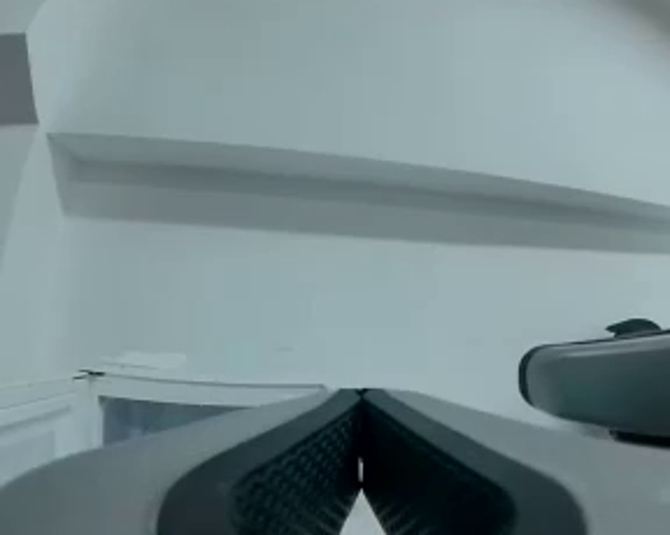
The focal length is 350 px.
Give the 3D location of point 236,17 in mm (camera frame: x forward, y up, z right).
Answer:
(792, 666, -283)

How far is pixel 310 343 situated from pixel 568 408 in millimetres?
785

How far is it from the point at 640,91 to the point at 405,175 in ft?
4.344

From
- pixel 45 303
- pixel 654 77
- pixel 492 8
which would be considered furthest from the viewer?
pixel 654 77

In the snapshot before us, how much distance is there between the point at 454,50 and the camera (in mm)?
909

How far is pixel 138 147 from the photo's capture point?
29.31 inches

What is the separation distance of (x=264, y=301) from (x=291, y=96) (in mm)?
501

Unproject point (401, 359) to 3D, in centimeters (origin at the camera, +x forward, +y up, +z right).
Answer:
(88.6, -23.9, 16.7)

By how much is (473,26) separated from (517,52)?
182 millimetres

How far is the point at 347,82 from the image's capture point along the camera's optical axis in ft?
2.667

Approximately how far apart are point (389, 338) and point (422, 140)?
1.684ft

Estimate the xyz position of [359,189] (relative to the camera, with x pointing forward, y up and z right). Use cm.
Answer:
(94.3, 21.5, 6.6)

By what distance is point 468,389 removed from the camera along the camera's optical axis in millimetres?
903

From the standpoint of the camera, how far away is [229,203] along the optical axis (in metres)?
0.873

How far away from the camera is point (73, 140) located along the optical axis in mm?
699

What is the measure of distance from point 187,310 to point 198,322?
0.129 ft

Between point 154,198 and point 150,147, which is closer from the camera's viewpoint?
point 150,147

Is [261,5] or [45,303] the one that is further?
[261,5]

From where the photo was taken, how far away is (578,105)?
97.8cm

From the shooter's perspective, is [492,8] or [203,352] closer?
[203,352]

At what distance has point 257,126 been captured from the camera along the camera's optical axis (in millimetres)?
749

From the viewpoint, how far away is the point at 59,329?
0.747 meters

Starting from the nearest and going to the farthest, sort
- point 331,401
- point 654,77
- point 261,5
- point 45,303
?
point 331,401 → point 45,303 → point 261,5 → point 654,77
